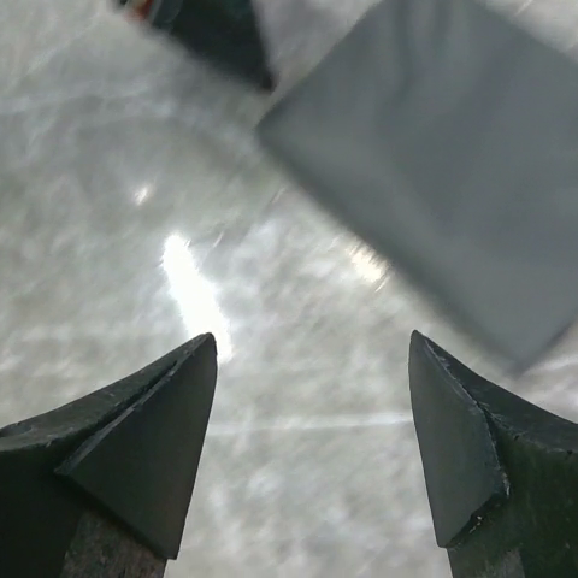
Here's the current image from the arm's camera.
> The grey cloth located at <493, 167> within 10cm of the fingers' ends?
no
